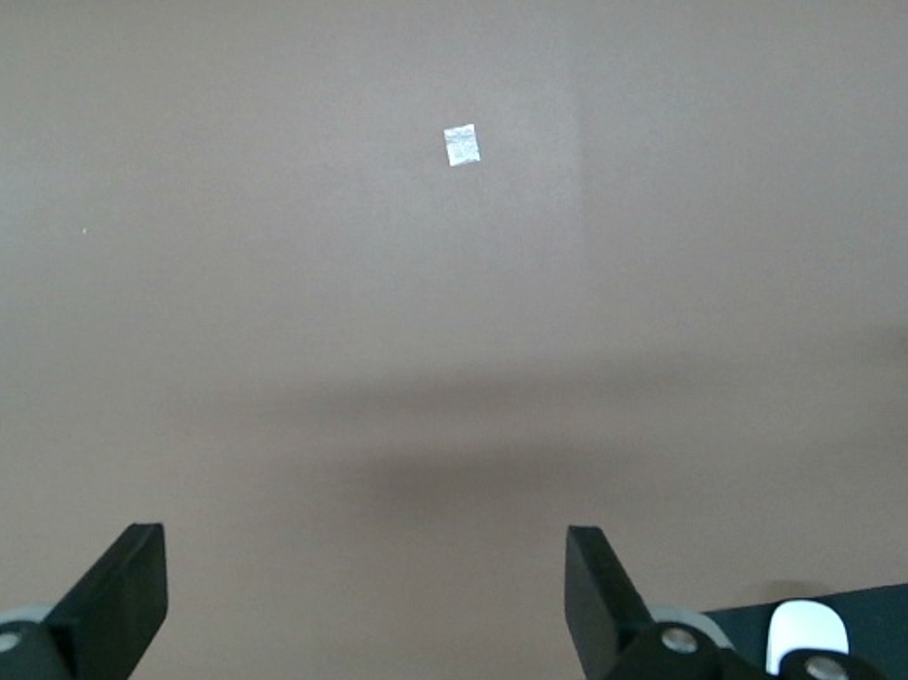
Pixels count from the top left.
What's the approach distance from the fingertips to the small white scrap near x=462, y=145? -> 38.8 cm
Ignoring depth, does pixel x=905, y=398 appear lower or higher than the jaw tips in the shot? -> higher
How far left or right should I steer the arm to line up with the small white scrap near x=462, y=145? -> 5.2 cm to the right
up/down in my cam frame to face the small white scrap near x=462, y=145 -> up
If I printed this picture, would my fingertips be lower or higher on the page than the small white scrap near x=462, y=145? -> lower
